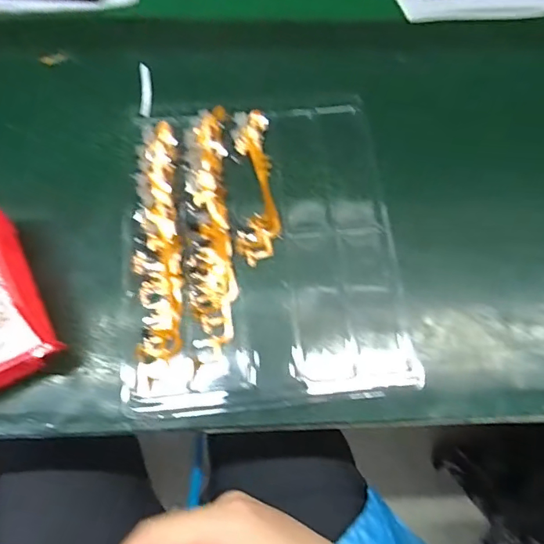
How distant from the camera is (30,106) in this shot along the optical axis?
1.417 ft

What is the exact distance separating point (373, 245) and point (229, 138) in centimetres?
16.1

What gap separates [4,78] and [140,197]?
0.19m

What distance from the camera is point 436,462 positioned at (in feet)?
3.37

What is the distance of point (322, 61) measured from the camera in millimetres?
457

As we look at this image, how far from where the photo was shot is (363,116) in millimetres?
438

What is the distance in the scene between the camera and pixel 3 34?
44.8 centimetres

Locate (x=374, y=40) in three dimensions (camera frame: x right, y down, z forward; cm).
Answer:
(10.5, -23.7, 47.5)

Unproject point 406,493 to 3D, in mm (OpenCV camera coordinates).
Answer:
(285, 471, 996)

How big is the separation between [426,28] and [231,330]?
14.85 inches

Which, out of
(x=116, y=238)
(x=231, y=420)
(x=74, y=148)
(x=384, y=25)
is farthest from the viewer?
(x=384, y=25)

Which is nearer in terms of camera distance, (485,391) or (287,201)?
(485,391)

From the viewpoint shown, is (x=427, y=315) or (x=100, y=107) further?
(x=100, y=107)

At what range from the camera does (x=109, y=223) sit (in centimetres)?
38.7

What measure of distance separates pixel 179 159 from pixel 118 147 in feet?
0.20

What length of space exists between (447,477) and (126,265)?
0.92 meters

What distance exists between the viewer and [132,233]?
380 millimetres

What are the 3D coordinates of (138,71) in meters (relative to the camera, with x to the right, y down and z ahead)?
(-0.126, -0.188, 0.433)

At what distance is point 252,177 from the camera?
1.343 feet

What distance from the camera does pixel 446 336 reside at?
373 mm

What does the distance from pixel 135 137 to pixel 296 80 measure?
0.541 ft

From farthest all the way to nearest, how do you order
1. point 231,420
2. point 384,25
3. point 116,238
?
point 384,25, point 116,238, point 231,420

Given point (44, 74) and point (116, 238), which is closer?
point (116, 238)
